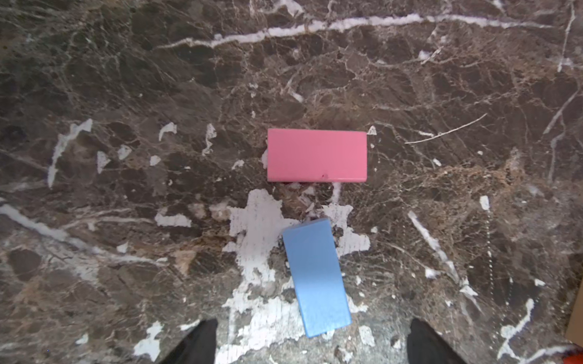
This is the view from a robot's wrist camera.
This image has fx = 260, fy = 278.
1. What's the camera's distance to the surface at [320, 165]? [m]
0.150
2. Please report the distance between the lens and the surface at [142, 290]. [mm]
157
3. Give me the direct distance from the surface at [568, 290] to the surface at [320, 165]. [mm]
209
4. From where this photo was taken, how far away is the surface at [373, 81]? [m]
0.170
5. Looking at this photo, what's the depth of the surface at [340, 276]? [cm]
14.7
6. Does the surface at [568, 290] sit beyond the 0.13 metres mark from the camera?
yes
